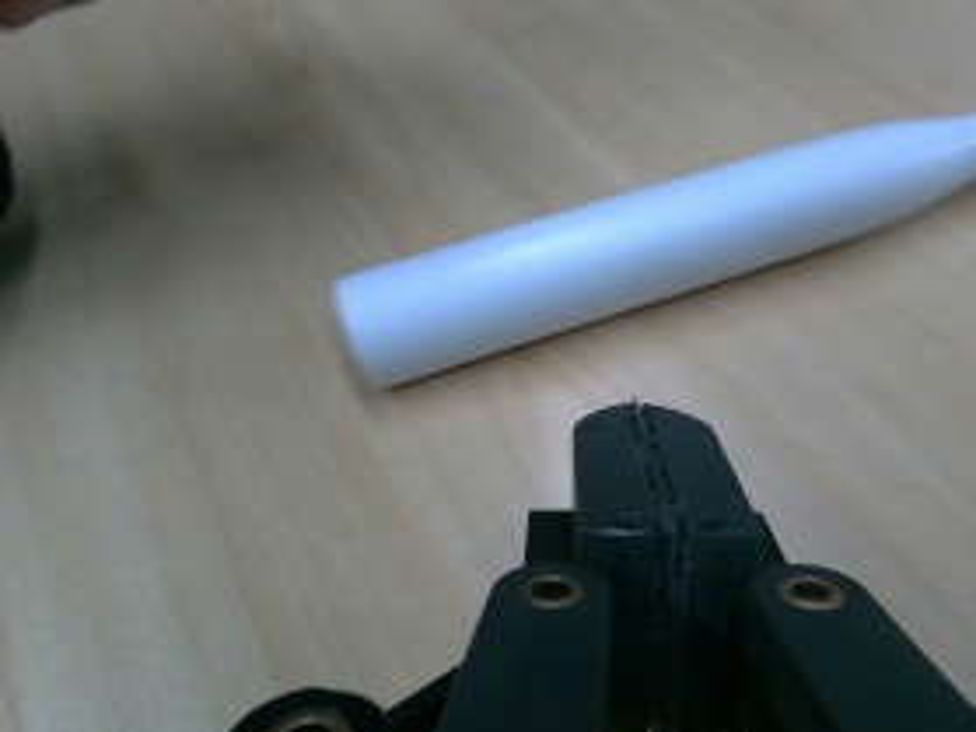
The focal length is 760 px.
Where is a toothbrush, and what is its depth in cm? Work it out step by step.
Pixel: (508, 288)
Endpoints: (808, 146), (838, 240)
Size in pixels = √((838 - 808)² + (240 - 146)²) = 99 px
Real size ≈ 2.2 cm
Depth = focal length × real size / size in pixels = 760 × 2.2 / 99 = 16.9 cm
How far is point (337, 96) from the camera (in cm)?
23.5
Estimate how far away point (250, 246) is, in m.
0.202
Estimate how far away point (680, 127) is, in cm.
21.1
